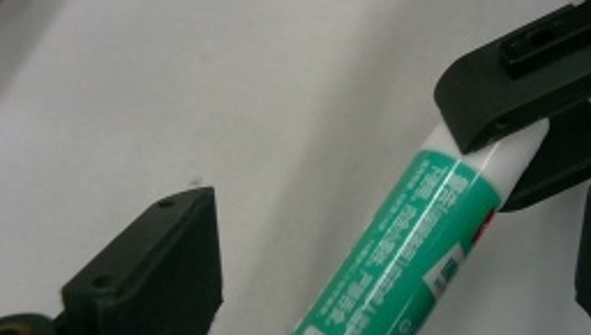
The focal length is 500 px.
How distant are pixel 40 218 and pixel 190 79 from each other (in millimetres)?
73

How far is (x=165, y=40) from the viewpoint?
0.211 meters

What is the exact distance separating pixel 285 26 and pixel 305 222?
3.39 inches

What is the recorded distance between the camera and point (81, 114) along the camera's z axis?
19.8 centimetres

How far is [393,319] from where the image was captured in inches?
4.20

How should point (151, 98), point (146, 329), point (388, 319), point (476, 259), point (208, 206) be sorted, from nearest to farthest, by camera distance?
point (146, 329), point (208, 206), point (388, 319), point (476, 259), point (151, 98)

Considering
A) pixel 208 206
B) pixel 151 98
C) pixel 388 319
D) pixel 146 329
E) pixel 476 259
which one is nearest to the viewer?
pixel 146 329

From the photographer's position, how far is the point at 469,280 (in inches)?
6.84

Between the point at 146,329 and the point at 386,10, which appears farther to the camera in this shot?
the point at 386,10

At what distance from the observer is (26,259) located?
177 millimetres

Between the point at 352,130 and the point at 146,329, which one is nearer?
the point at 146,329

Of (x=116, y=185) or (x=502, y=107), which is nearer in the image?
(x=502, y=107)

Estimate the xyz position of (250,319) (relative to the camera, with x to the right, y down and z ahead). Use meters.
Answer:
(-0.014, 0.051, 0.169)

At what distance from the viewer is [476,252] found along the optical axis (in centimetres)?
17.8

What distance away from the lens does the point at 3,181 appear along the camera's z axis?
188mm

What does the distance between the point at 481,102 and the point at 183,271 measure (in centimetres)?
7.6

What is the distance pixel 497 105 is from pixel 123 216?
0.132 metres

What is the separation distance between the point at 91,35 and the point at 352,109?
10.8cm

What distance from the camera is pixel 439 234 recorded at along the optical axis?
0.360 feet

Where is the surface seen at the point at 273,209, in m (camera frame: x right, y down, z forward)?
(-0.007, 0.015, 0.184)

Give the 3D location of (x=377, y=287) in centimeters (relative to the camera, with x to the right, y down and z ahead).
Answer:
(1.8, 2.6, 10.8)

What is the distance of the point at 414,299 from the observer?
108mm

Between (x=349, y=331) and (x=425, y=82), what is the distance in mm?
129
